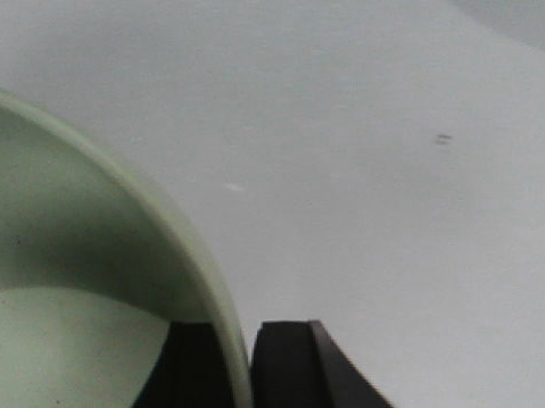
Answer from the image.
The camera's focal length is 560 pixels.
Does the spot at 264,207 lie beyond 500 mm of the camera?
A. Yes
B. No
B
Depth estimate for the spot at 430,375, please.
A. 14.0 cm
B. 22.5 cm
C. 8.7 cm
B
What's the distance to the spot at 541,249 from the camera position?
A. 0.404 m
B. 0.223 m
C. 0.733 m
B
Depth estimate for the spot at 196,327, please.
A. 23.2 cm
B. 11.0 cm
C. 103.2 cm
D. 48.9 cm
B
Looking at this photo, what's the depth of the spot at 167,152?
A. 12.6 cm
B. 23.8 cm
B
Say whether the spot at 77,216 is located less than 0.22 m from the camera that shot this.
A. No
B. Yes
B
